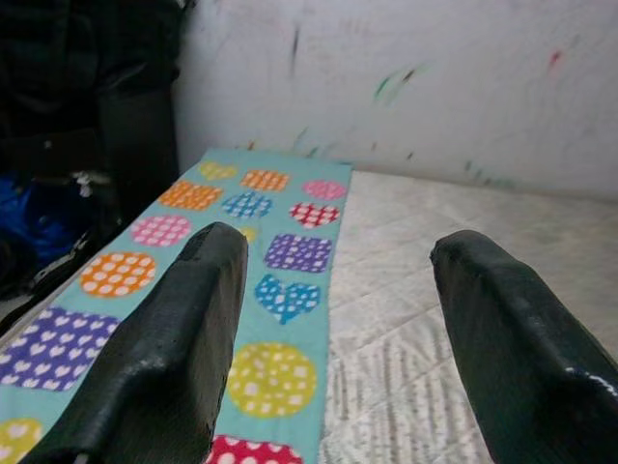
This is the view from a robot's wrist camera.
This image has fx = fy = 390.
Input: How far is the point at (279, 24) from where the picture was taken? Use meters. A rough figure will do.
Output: 1.18
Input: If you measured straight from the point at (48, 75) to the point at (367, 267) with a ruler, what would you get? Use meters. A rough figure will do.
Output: 0.88
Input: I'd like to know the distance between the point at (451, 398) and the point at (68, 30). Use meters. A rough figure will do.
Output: 1.09
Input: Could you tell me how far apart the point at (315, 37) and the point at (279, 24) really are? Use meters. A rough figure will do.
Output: 0.12
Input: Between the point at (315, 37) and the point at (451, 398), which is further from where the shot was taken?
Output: point at (315, 37)
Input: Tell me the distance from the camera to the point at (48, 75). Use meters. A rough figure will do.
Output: 0.93
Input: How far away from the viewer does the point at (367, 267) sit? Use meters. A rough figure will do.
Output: 0.83
